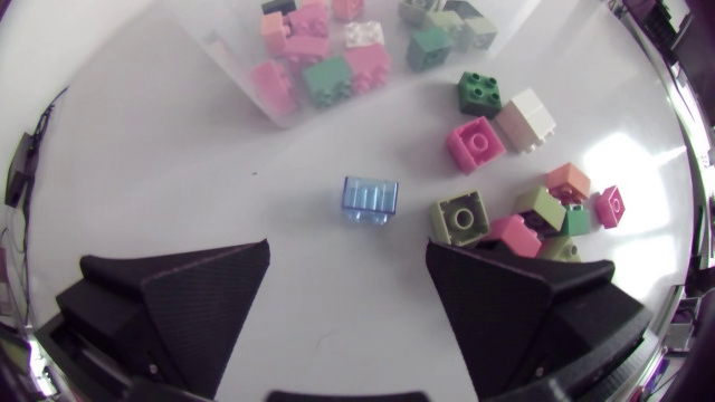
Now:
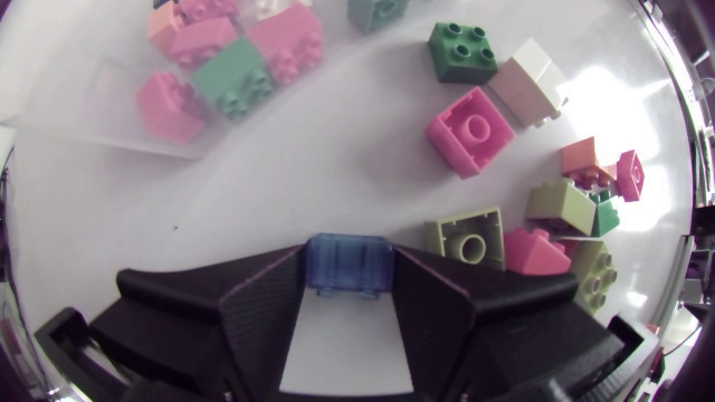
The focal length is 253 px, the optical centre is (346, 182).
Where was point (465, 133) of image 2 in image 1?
[471, 143]
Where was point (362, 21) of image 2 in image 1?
[415, 63]
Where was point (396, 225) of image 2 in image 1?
[416, 197]
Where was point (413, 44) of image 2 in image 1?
[447, 84]
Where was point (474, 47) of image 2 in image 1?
[486, 91]
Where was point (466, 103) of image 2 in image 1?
[475, 126]
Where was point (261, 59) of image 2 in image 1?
[351, 73]
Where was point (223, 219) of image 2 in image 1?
[297, 173]
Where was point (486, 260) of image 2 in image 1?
[474, 227]
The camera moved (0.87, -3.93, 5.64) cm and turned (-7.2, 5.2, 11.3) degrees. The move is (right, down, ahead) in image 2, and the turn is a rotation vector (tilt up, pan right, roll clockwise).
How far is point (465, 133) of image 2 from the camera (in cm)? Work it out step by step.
In image 1: (471, 143)
Lens distortion: too large to triangulate
Estimated depth ≈ 10.4 cm
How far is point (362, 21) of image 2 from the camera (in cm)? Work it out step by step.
In image 1: (415, 63)
Lens distortion: too large to triangulate
Estimated depth ≈ 10.9 cm
